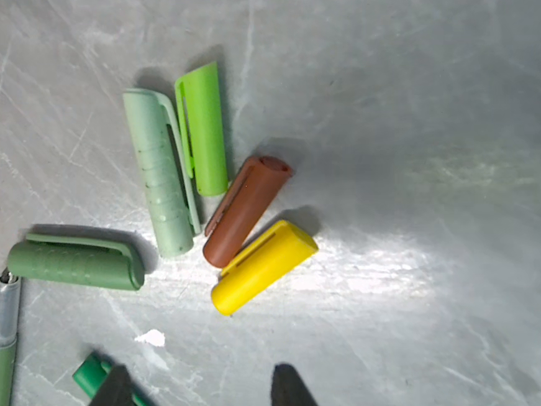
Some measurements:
the point at <333, 252> depth (centimeters) = 15
Euclidean the point at <260, 186>–the point at <506, 332> (centimeters) = 9
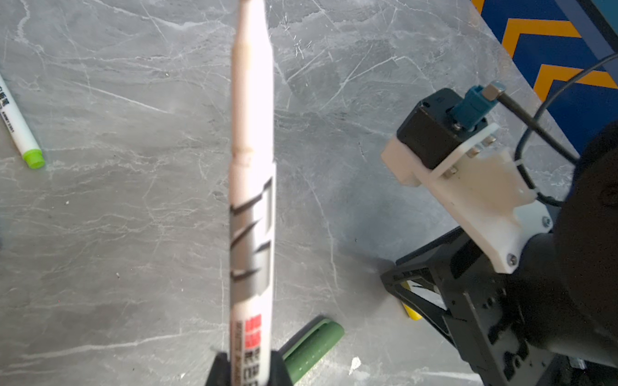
the point at <480, 73> depth (centimeters) = 46
Euclidean the point at <331, 322>–the point at <299, 237> (centimeters) = 6
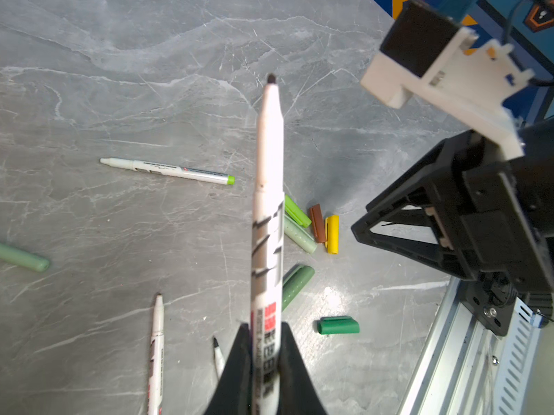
the point at <46, 199> depth (centimeters) = 20
Euclidean the point at <207, 258>–the point at <46, 199> (centimeters) = 15
